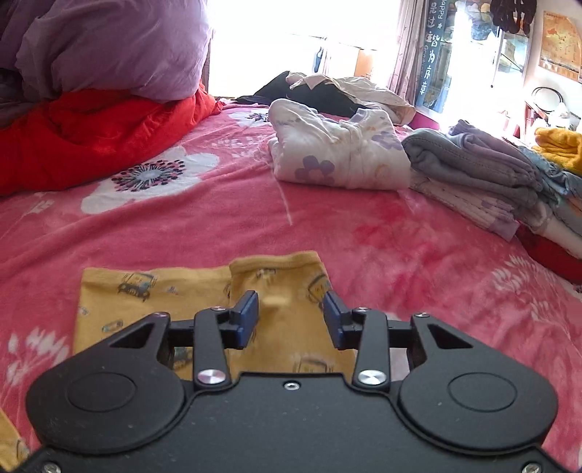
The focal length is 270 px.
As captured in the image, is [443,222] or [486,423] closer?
[486,423]

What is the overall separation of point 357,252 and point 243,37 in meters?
3.10

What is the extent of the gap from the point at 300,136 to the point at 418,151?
0.19 m

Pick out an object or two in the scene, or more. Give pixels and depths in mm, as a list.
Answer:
- purple pillow (109, 47): 255 mm
- red quilt (91, 135): 310 mm

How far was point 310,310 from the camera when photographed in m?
0.20

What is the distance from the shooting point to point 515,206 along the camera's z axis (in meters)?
0.33

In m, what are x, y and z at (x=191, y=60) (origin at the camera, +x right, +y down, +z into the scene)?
(-0.193, -0.334, 0.416)

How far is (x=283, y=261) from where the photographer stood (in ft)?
0.74

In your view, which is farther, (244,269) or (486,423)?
(244,269)

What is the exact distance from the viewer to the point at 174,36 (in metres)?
0.34

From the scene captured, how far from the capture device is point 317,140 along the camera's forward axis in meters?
0.35

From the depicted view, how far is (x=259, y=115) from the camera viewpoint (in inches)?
26.56

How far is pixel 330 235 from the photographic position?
0.947ft

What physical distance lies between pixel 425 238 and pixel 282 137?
23.2cm

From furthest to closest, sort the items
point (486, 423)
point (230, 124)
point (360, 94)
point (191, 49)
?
1. point (360, 94)
2. point (230, 124)
3. point (191, 49)
4. point (486, 423)

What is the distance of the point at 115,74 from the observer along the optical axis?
291 millimetres

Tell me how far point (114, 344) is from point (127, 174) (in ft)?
1.23

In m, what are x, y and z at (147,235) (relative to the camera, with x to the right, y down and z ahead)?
(-0.148, 0.001, 0.249)
